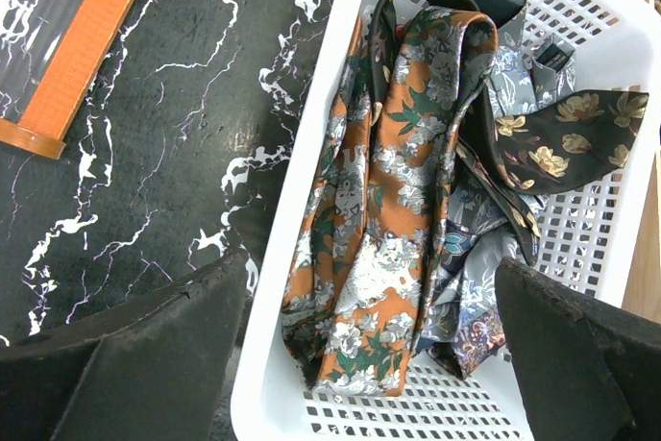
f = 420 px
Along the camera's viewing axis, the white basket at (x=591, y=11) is 30.7 centimeters out.
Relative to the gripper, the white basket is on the right.
